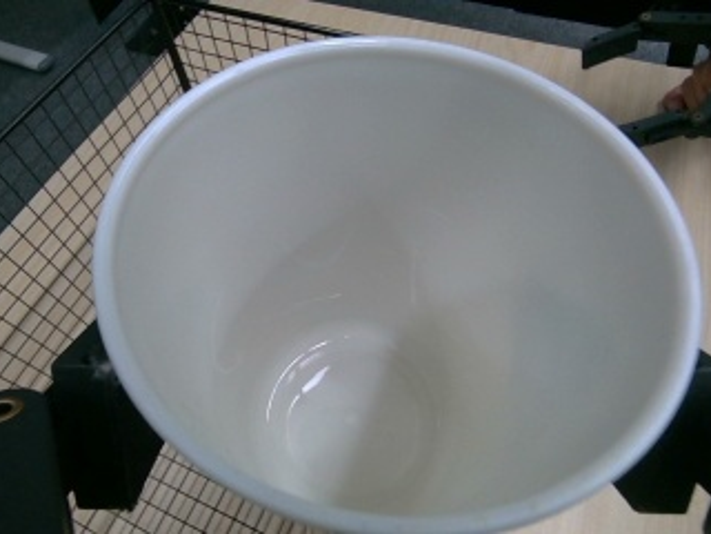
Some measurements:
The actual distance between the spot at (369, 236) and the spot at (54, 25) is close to 203.0 cm.
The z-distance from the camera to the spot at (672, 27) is 36.9 cm.
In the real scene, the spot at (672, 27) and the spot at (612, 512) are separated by 33.6 cm, point to point.
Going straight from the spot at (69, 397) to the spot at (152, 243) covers 2.6 cm.
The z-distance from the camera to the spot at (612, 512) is 28.0 cm.
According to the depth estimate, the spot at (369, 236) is 9.6 cm from the camera.
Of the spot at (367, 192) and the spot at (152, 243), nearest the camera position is the spot at (152, 243).
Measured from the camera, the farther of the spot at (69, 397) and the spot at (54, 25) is the spot at (54, 25).
